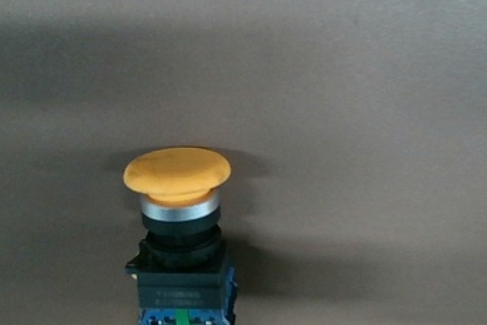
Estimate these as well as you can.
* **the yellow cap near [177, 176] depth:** 18.4 cm
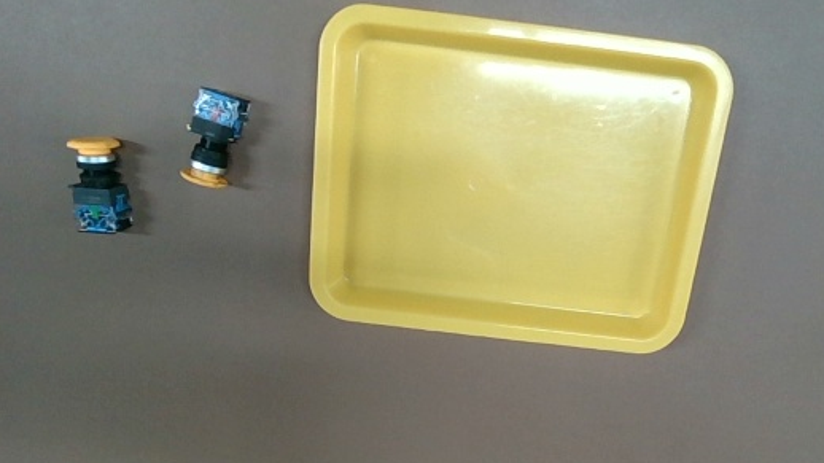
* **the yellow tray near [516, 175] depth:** 54.0 cm
